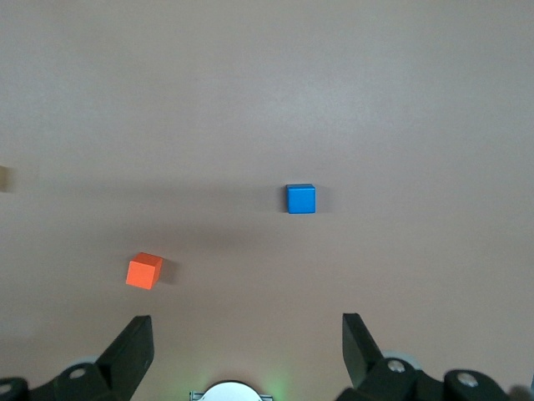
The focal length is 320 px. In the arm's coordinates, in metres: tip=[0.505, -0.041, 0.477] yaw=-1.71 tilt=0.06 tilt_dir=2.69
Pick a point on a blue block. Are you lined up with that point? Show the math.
Blue block: at (301, 194)
Spot straight below the gripper: (265, 188)
Gap right in the picture ≈ 0.066 m
Gap up in the picture ≈ -0.005 m
Picture right, in the arm's axes = (cos(yaw), sin(yaw)) = (cos(-1.71), sin(-1.71)) = (-0.139, -0.990)
Picture up, in the arm's axes = (-sin(yaw), cos(yaw)) = (0.990, -0.139)
Move = gap right * picture right + gap up * picture up = 0.066 * (-0.139, -0.990) + (-0.005) * (0.990, -0.139) = (-0.014, -0.065) m
Target = tip + move = (0.505, -0.041) + (-0.014, -0.065) = (0.491, -0.106) m
Distance to move = sqrt((-0.014)^2 + (-0.065)^2) = 0.066 m
Lined up (within 0.02 m)? 0.066 >= 0.02, so no
